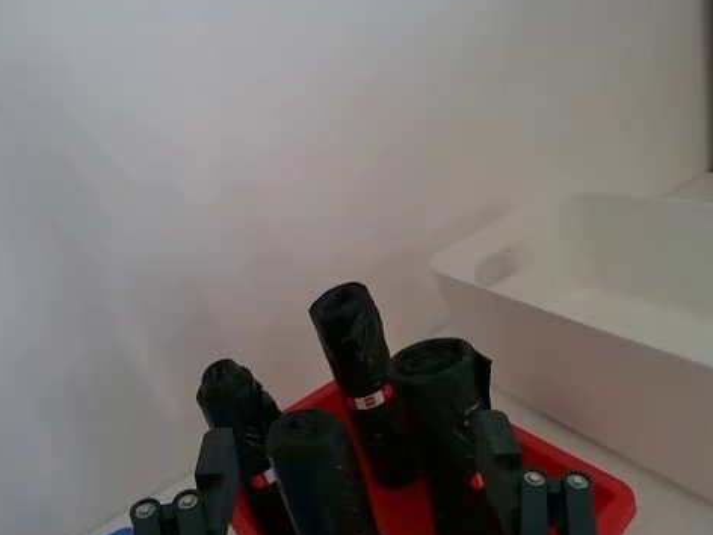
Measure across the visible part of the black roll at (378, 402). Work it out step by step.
Real size ≈ 15.8 cm
Opposite edges: (333, 287), (410, 481)
Apparent size = √((410 − 333)² + (481 − 287)²) = 209 px
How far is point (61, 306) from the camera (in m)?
0.465
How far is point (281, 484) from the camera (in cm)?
28.6
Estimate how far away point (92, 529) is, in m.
0.505
